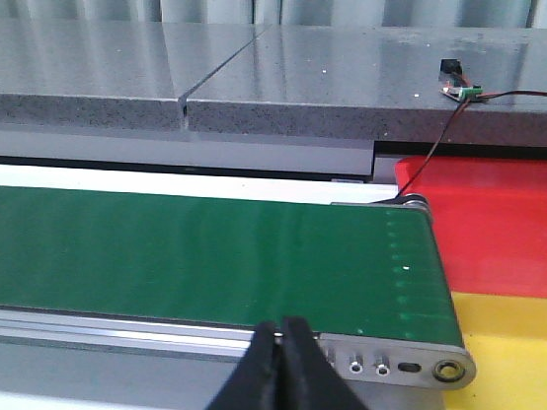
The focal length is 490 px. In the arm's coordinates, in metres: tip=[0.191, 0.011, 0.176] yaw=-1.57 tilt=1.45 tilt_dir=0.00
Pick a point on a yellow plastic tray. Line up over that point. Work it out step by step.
Yellow plastic tray: pixel (526, 379)
Where the gripper would land: below the picture
Error right in the picture ≈ 0.152 m
Error up in the picture ≈ 0.146 m
Picture right, in the arm's axes = (cos(yaw), sin(yaw)) = (cos(-1.57), sin(-1.57)) = (0.001, -1.000)
Picture up, in the arm's axes = (-sin(yaw), cos(yaw)) = (1.000, 0.001)
Move = error right * picture right + error up * picture up = 0.152 * (0.001, -1.000) + 0.146 * (1.000, 0.001) = (0.146, -0.152) m
Target = tip + move = (0.191, 0.011) + (0.146, -0.152) = (0.337, -0.141) m
Length of the move = sqrt(0.146^2 + (-0.152)^2) = 0.211 m
Lined up already (within 0.02 m)? 0.211 >= 0.02, so no
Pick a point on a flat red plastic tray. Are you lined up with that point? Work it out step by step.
Flat red plastic tray: pixel (518, 222)
Where the gripper would land: below the picture
Error right in the picture ≈ 0.232 m
Error up in the picture ≈ 0.348 m
Picture right, in the arm's axes = (cos(yaw), sin(yaw)) = (cos(-1.57), sin(-1.57)) = (0.001, -1.000)
Picture up, in the arm's axes = (-sin(yaw), cos(yaw)) = (1.000, 0.001)
Move = error right * picture right + error up * picture up = 0.232 * (0.001, -1.000) + 0.348 * (1.000, 0.001) = (0.348, -0.232) m
Target = tip + move = (0.191, 0.011) + (0.348, -0.232) = (0.539, -0.221) m
Length of the move = sqrt(0.348^2 + (-0.232)^2) = 0.418 m
Lined up (within 0.02 m)? 0.418 >= 0.02, so no
